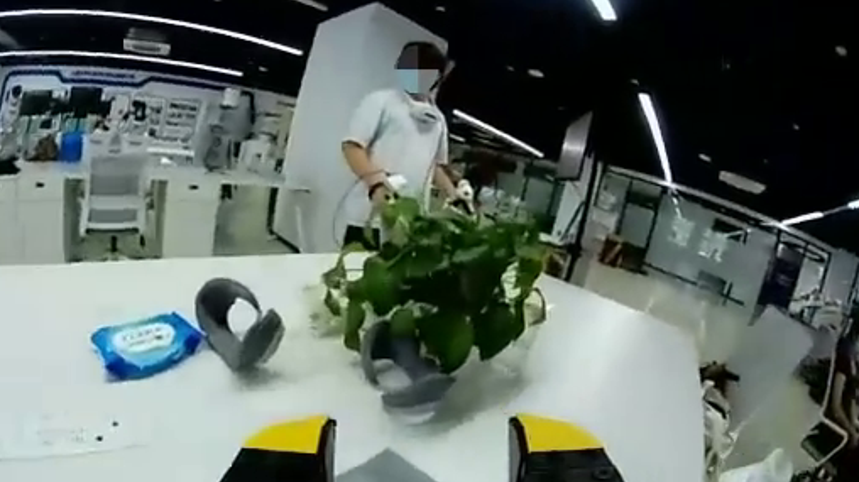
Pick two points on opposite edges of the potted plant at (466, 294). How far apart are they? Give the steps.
Real span ≈ 39.8 cm
Edge pixels: (329, 269), (546, 309)
Span in the image = √((546 − 329)² + (309 − 269)²) = 221 px
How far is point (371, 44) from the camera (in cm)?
293.4
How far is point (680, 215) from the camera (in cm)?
532.2
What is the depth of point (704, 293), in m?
4.945
